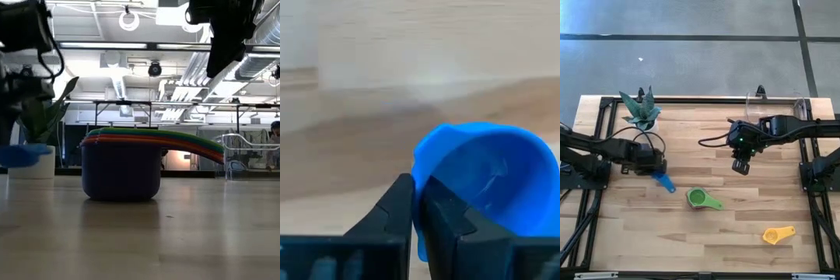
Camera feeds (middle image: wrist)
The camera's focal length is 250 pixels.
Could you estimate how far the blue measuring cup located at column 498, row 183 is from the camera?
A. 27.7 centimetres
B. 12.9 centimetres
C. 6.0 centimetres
B
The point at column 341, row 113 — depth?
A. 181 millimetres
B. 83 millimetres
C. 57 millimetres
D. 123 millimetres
D
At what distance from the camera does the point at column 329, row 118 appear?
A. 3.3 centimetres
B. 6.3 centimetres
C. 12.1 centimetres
C
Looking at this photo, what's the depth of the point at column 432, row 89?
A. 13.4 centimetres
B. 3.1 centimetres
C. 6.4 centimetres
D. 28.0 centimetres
A
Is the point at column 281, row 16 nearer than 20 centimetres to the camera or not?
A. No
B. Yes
B
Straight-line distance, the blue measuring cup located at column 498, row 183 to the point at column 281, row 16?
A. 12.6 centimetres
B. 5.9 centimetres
A
